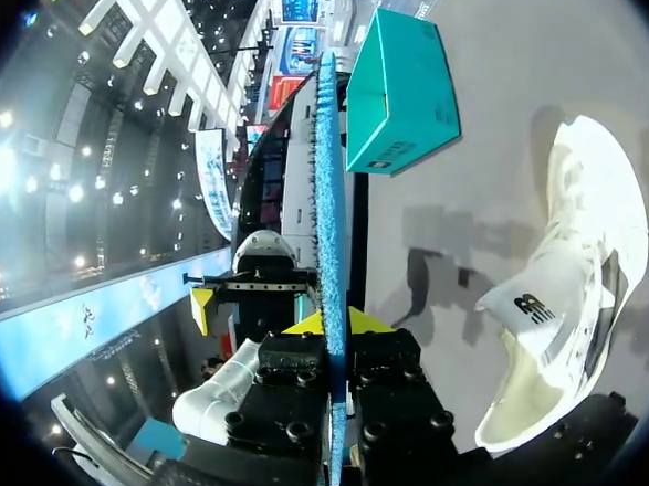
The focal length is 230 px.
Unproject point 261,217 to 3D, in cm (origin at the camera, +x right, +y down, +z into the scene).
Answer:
(-73.2, -29.4, 264.4)

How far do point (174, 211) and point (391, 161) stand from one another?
7.004 meters

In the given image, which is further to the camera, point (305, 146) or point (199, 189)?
point (199, 189)

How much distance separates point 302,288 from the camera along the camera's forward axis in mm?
246

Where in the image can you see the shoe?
[566, 291]

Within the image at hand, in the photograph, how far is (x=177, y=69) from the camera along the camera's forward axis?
424.2cm

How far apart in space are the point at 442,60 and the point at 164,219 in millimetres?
7040

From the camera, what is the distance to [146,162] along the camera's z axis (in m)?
4.544

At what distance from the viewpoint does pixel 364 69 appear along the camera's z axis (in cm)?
51.8

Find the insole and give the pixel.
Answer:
(328, 191)

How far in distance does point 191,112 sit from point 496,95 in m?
8.038

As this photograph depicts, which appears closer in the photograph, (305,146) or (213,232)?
(305,146)

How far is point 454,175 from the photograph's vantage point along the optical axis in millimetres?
355

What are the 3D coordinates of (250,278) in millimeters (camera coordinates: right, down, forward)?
(-79, 39, 240)

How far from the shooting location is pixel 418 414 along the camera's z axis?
5.1 cm

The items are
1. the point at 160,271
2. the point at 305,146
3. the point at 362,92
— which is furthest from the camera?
the point at 160,271

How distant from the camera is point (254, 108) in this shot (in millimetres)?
6419

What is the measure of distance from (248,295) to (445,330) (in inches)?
13.95

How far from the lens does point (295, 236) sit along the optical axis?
256.0 centimetres
